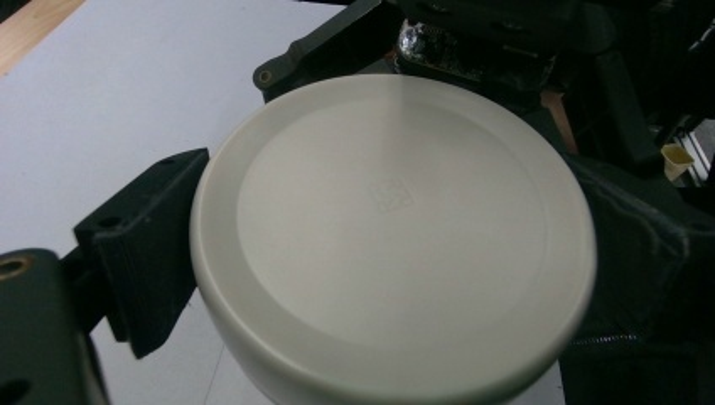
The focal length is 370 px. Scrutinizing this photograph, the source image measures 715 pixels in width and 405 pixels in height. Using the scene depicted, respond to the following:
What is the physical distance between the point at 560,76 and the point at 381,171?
85mm

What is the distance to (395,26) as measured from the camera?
13.0cm

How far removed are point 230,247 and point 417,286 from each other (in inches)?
1.43

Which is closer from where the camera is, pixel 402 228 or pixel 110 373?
pixel 402 228

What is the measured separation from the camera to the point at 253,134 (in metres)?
0.085

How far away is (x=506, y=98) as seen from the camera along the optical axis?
0.364 feet

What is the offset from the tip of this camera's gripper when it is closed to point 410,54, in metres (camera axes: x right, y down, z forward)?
(0.011, -0.041, 0.004)

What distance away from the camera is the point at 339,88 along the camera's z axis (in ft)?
0.301

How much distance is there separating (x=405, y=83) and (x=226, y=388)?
198 millimetres

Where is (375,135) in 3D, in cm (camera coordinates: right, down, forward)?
(0.4, -1.5, 8.5)

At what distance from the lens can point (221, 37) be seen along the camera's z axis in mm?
407

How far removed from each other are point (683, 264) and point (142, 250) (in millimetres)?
94

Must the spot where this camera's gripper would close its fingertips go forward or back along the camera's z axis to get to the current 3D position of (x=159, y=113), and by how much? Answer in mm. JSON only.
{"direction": "forward", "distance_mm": 228}

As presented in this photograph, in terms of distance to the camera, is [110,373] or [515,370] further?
[110,373]

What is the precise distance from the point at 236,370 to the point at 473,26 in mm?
212

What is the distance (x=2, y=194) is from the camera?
0.281 metres

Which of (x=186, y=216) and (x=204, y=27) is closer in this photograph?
(x=186, y=216)

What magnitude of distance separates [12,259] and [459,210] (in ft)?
0.270

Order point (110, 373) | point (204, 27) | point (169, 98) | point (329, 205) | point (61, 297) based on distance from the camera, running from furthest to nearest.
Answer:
point (204, 27)
point (169, 98)
point (110, 373)
point (329, 205)
point (61, 297)

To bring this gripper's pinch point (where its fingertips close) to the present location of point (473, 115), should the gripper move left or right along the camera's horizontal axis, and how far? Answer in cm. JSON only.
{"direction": "right", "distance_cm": 2.3}

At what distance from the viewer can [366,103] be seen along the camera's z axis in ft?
0.292

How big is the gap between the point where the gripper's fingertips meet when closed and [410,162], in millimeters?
28

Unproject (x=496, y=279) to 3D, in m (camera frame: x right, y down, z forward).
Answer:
(0.026, 0.014, 0.068)

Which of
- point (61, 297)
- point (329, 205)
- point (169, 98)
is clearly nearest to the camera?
point (61, 297)

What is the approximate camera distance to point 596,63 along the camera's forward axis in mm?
109

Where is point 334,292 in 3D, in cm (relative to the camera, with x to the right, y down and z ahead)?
(-0.4, 1.6, 6.6)

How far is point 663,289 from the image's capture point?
0.210 ft
